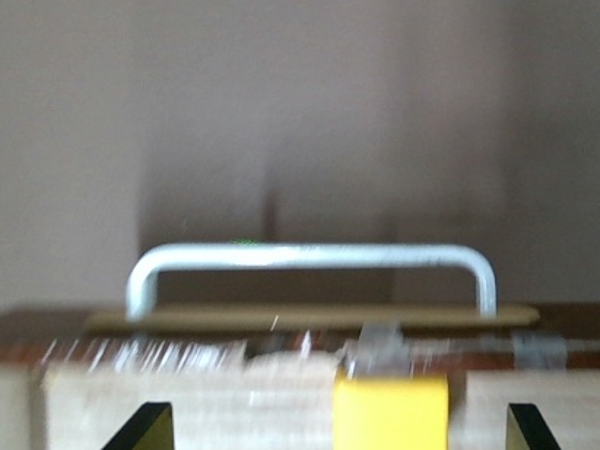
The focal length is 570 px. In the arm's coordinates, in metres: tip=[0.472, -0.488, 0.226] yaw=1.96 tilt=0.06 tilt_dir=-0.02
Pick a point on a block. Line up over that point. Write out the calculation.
Block: pixel (391, 434)
Going straight down, the gripper lands at: (355, 333)
Offset right in the picture ≈ 0.013 m
Offset up in the picture ≈ -0.067 m
Picture right, in the arm's axes = (cos(yaw), sin(yaw)) = (cos(1.96), sin(1.96)) = (-0.379, 0.925)
Picture up, in the arm's axes = (-sin(yaw), cos(yaw)) = (-0.925, -0.379)
Move = offset right × picture right + offset up × picture up = 0.013 × (-0.379, 0.925) + (-0.067) × (-0.925, -0.379) = (0.057, 0.037) m
Goal = tip + move = (0.472, -0.488) + (0.057, 0.037) = (0.529, -0.451) m
Length of the move = √(0.057² + 0.037²) = 0.068 m
Lined up to begin with (within 0.02 m)? 0.068 ≥ 0.02, so no
